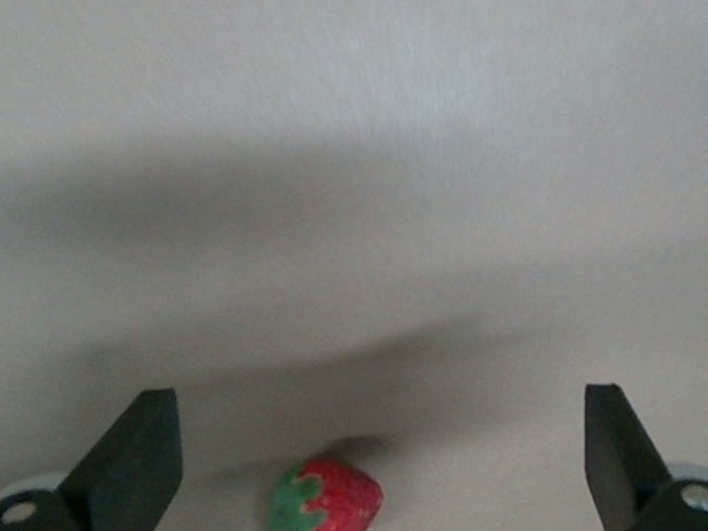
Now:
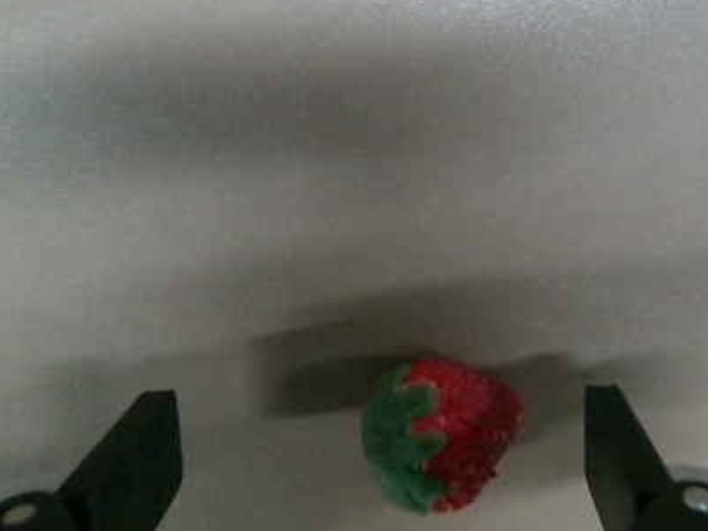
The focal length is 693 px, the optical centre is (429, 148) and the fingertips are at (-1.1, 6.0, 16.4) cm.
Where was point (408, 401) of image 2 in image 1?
[302, 490]
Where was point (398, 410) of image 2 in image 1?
[295, 495]
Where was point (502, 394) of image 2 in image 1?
[367, 485]
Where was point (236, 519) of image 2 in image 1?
out of view
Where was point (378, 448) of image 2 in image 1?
[279, 525]
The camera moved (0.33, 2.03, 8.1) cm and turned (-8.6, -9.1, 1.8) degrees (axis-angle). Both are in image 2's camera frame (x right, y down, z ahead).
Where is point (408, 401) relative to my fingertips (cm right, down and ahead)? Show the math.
In image 1: (302, 490)
Lens distortion: small, but the parallax is too slight for a reliable depth
Depth by eye: about 14.5 cm
Right of the camera = (x - centre x) * depth / focal length = (408 - 429) * 14.5 / 693 = -0.4 cm
Down from the camera = (y - centre y) * depth / focal length = (401 - 148) * 14.5 / 693 = 5.3 cm
From the fingertips = (right, down, depth) - fingertips = (-0.4, 5.3, 14.5) - (-1.1, 6.0, 16.4) = (0.7, -0.7, -1.9) cm
If I closed now, would that point be between the fingertips? yes
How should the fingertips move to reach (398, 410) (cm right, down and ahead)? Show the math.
In image 1: (295, 495)
Lens distortion: small, but the parallax is too slight for a reliable depth
Depth by eye: about 14.4 cm
Right of the camera = (x - centre x) * depth / focal length = (398 - 429) * 14.4 / 693 = -0.6 cm
Down from the camera = (y - centre y) * depth / focal length = (410 - 148) * 14.4 / 693 = 5.4 cm
From the fingertips = (right, down, depth) - fingertips = (-0.6, 5.4, 14.4) - (-1.1, 6.0, 16.4) = (0.5, -0.6, -2.0) cm
If I closed now, would that point be between the fingertips? yes
